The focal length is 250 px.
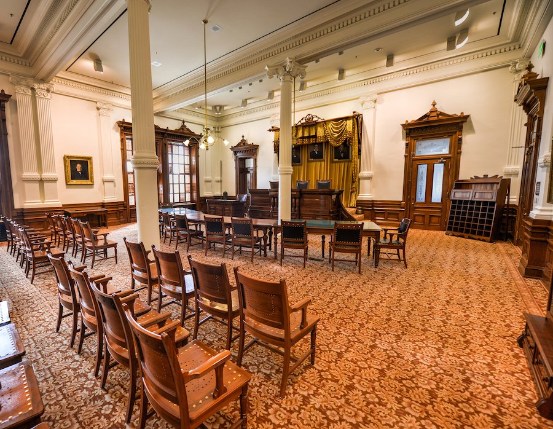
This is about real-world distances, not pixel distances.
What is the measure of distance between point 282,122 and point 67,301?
5.15 metres

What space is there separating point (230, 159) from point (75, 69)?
6620 millimetres

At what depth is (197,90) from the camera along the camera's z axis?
8344 millimetres

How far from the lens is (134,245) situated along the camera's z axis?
118 inches

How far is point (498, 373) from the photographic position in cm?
203

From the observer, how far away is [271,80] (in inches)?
348

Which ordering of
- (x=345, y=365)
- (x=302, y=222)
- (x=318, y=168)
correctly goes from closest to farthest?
1. (x=345, y=365)
2. (x=302, y=222)
3. (x=318, y=168)

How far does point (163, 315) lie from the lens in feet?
6.21

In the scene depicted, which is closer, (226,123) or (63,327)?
(63,327)

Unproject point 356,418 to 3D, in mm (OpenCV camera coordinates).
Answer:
(512, 1301, 1618)

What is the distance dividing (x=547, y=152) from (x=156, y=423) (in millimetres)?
5985

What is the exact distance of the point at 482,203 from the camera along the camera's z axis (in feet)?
21.7

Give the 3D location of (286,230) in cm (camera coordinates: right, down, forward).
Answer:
(18, 30, 474)

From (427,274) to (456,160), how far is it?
4.93 meters

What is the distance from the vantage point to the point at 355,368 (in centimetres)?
206

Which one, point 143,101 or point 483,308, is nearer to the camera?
point 483,308

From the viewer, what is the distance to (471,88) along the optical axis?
7062mm

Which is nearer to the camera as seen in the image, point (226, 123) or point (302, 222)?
point (302, 222)

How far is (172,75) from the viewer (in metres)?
8.37

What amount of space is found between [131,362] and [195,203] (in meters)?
11.2

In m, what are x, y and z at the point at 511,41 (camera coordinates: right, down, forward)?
(5.86, -4.31, 6.31)

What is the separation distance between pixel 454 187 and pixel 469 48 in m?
3.74

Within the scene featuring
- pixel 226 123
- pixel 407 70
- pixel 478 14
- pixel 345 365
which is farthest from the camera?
pixel 226 123
